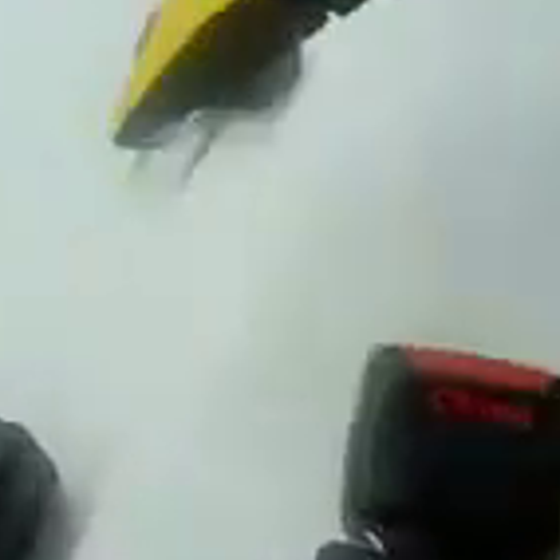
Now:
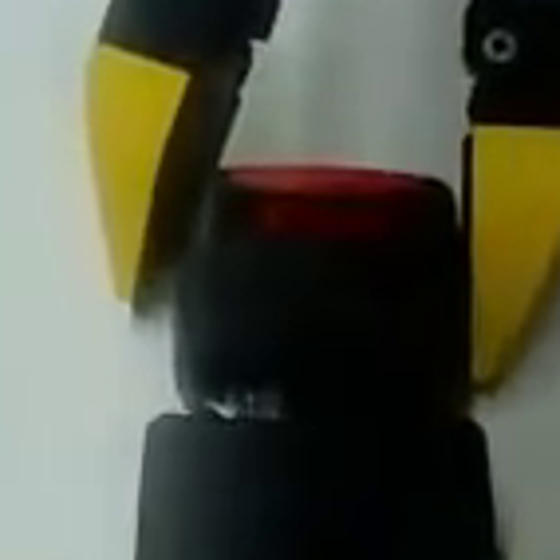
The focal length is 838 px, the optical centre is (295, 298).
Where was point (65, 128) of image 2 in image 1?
out of view
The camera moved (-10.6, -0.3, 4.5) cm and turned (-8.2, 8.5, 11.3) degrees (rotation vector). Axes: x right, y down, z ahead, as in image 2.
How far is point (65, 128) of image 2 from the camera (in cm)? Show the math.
In image 1: out of view, so can't triangulate
Depth by eye ≈ 19.6 cm
